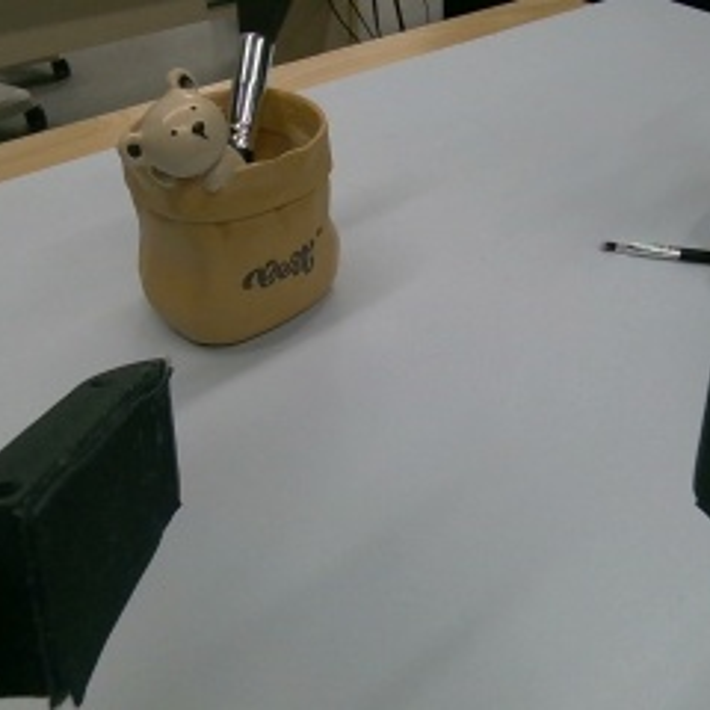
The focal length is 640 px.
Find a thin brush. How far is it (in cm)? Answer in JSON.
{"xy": [664, 252], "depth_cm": 31.6}
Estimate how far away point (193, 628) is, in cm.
18.6
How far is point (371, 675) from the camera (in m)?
0.177
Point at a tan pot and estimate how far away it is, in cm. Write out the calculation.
Location: (238, 244)
Edges: (139, 233), (327, 204)
Apparent size = √((327 − 139)² + (233 − 204)²) = 190 px
Real size ≈ 7.3 cm
Distance from the camera = focal length × real size ÷ apparent size = 640 × 7.3 ÷ 190 = 24.6 cm
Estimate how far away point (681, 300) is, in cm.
29.2
